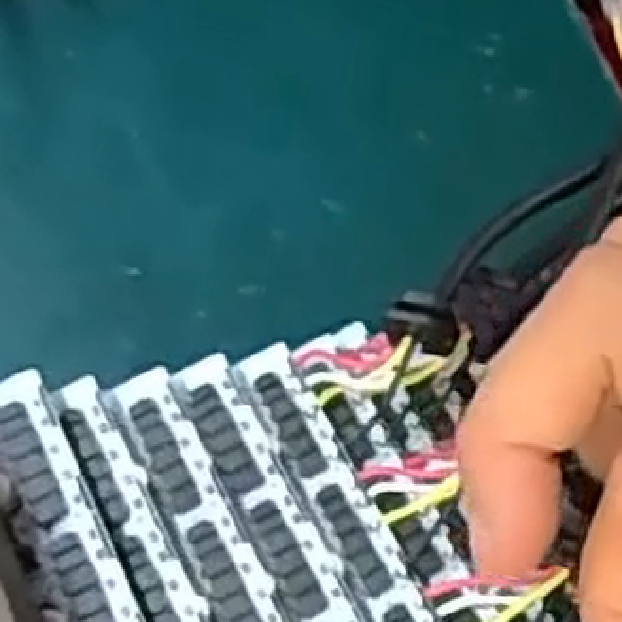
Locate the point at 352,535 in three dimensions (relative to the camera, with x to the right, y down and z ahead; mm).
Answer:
(7, 39, 245)

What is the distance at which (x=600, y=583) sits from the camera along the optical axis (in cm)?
21.4

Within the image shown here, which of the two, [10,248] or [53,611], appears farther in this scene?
[10,248]

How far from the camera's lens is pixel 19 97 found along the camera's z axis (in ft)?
1.091

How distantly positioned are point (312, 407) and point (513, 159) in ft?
0.300

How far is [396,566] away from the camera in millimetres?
244

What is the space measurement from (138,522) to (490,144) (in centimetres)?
13.5

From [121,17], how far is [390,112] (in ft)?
0.229

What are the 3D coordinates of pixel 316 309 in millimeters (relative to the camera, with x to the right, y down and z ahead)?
(1, 0, 305)

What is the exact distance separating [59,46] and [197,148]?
44 millimetres

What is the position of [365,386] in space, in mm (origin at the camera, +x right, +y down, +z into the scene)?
(10, 14, 261)

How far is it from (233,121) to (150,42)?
3.0 cm

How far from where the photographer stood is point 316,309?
0.305 metres

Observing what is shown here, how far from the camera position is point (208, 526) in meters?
0.235

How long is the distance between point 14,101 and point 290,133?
6.3cm

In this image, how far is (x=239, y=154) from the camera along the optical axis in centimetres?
32.6

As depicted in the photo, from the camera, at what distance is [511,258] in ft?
0.907

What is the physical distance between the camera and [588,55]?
1.085 ft

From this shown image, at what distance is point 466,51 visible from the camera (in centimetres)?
33.2

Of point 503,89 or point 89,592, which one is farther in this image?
point 503,89

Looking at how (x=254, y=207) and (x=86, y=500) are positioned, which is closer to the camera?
(x=86, y=500)
